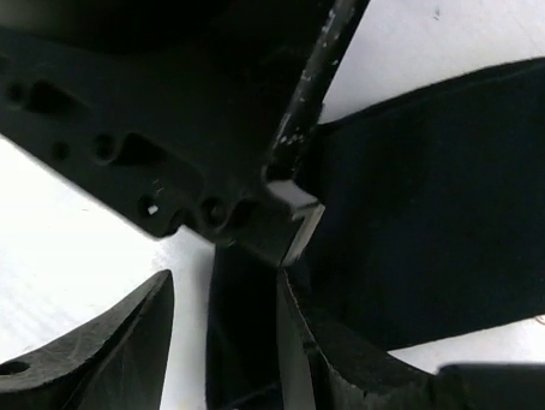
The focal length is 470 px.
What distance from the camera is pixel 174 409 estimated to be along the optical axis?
0.564ft

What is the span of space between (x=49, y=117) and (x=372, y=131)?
11.7 centimetres

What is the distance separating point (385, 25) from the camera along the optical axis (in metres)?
0.174

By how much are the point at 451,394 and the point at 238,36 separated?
0.049 m

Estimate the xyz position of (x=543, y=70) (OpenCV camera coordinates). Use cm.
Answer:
(9.2, -4.6, 16.9)

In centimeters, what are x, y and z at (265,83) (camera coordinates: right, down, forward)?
(-0.1, -1.6, 6.4)

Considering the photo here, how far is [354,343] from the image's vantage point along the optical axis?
90 millimetres

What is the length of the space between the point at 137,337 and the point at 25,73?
5.6cm

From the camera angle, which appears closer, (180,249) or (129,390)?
(129,390)

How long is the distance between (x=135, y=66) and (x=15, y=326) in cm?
14.3

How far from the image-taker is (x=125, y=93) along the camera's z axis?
7.1 centimetres

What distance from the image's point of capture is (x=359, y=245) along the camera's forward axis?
17.0 cm

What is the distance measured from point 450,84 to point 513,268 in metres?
0.069

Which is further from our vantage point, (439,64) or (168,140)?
(439,64)

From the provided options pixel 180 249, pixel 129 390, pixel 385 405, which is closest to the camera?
pixel 385 405

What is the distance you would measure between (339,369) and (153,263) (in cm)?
11.2

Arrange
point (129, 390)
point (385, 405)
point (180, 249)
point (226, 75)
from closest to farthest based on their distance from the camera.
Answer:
point (385, 405), point (226, 75), point (129, 390), point (180, 249)

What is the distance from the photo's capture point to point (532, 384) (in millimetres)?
34

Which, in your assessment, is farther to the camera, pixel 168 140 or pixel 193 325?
pixel 193 325

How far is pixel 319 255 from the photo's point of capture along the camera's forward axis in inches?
6.71

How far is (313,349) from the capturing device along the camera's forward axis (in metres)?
0.085

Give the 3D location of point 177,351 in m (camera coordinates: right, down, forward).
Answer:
(-0.036, 0.055, 0.172)

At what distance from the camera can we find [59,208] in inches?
6.67
